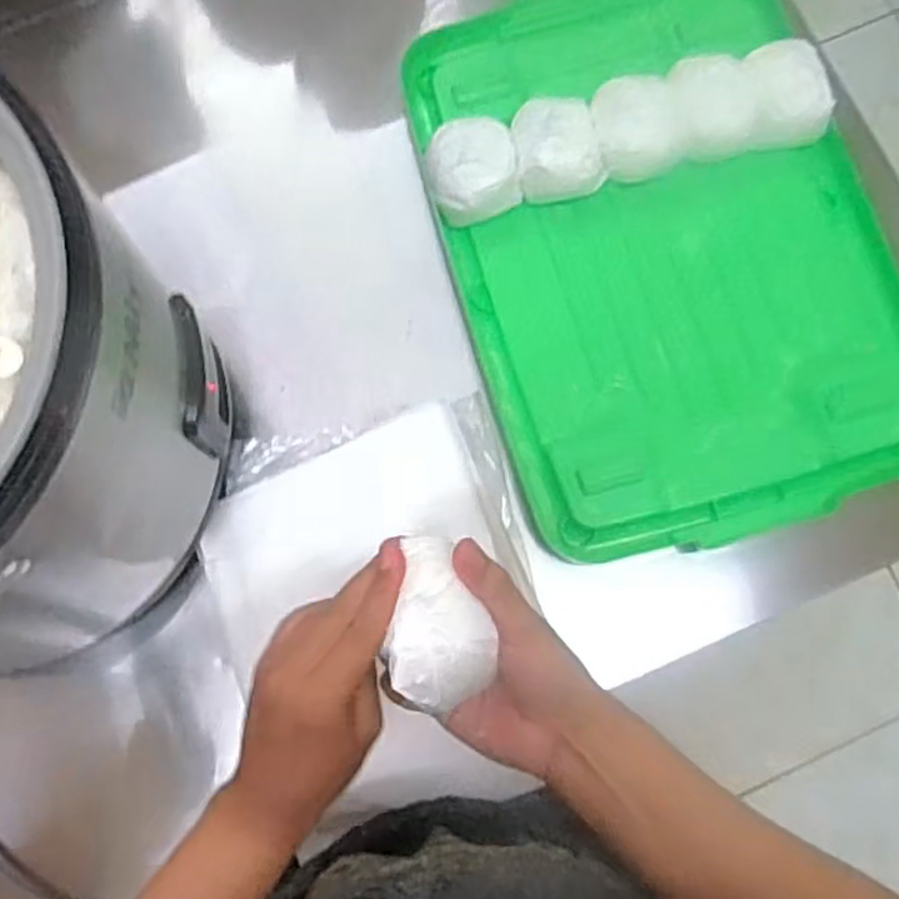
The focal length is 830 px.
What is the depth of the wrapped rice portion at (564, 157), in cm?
72.8
